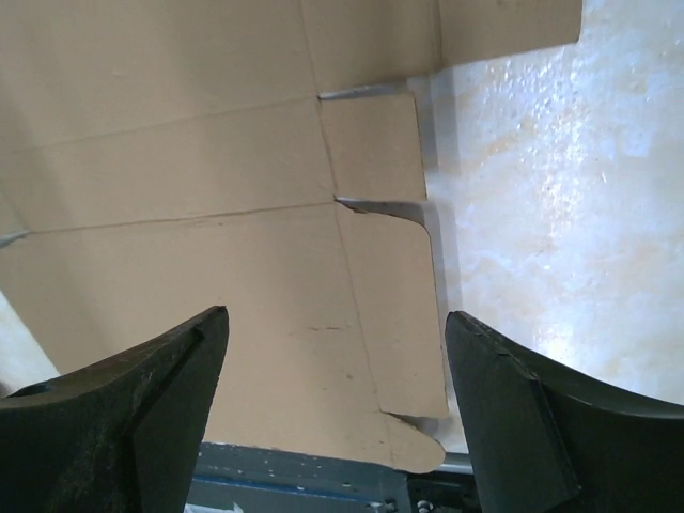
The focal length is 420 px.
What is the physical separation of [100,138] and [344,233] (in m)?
0.169

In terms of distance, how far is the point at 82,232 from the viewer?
314 millimetres

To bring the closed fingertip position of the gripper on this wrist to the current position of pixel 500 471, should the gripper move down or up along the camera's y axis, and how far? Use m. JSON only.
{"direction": "down", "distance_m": 0.029}

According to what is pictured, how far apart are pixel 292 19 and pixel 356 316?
0.184 m

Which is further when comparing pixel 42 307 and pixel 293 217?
pixel 42 307

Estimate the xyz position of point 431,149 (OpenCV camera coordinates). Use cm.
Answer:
(4.8, -5.9, 22.4)

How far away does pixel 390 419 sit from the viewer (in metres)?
0.339

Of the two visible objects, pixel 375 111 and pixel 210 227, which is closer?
pixel 375 111

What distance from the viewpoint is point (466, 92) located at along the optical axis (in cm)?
20.5

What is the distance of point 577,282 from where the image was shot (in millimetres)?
243

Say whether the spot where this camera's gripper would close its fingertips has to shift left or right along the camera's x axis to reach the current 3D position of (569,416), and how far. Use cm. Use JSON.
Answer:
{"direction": "right", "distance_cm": 4.1}

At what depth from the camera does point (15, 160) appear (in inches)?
11.57

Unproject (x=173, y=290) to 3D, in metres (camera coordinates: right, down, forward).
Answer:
(-0.130, 0.023, 0.322)

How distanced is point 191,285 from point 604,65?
0.938 ft

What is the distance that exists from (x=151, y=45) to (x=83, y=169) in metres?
0.106

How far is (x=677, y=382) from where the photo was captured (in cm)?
26.2

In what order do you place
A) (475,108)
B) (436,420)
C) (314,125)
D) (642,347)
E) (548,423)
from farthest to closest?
1. (436,420)
2. (642,347)
3. (314,125)
4. (475,108)
5. (548,423)

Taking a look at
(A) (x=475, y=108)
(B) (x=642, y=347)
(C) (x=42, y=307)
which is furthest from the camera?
(C) (x=42, y=307)

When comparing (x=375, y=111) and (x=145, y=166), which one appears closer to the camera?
(x=375, y=111)

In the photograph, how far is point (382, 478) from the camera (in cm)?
37.9

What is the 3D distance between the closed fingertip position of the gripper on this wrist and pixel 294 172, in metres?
0.125

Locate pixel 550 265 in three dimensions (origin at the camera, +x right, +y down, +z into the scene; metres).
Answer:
(0.121, 0.003, 0.241)

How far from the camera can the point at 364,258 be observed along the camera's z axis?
26.6cm

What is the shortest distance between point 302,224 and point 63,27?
176 mm

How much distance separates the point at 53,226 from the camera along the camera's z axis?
318 millimetres

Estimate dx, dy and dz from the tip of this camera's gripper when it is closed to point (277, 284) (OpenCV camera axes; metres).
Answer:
(-0.042, -0.003, 0.146)

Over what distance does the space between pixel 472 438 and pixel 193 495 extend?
0.469 meters
